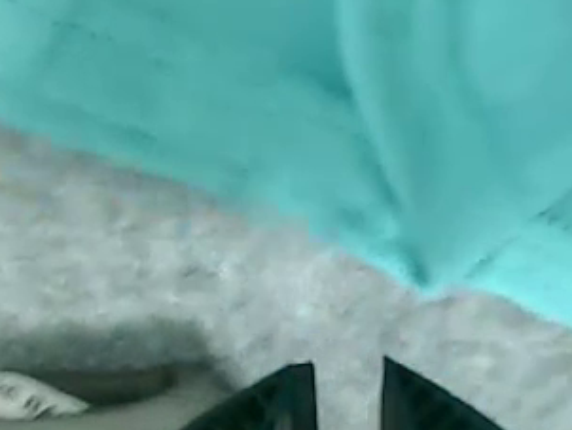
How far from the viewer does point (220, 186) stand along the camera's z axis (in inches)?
6.16

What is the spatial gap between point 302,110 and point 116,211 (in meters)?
0.041

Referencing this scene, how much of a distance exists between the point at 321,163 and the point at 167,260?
0.036 metres

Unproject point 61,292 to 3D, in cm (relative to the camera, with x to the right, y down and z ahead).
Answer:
(-4.3, 1.5, 17.1)

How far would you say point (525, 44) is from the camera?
0.139m

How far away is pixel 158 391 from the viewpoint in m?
0.163

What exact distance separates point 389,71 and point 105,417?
8.1cm

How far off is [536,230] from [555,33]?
3.4cm

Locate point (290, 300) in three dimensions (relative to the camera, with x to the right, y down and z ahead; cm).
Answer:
(0.1, 1.6, 16.4)

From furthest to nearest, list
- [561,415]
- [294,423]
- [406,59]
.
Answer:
[561,415]
[406,59]
[294,423]

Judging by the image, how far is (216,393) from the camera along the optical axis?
0.166 metres

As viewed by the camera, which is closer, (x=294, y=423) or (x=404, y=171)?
(x=294, y=423)

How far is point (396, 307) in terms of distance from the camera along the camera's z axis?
0.161 m

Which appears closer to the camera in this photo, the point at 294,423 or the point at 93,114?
the point at 294,423

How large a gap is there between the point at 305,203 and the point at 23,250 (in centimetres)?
5.6

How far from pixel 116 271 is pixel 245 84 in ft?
0.151

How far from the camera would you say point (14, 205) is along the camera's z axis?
0.544ft

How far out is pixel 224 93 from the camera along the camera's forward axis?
0.491 ft

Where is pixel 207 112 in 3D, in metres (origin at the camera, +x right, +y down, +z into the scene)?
(-0.014, -0.018, 0.152)

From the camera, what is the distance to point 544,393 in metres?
0.163

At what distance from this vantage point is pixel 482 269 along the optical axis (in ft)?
0.500

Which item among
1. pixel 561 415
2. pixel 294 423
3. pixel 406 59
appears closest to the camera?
pixel 294 423

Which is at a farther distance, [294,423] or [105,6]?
[105,6]
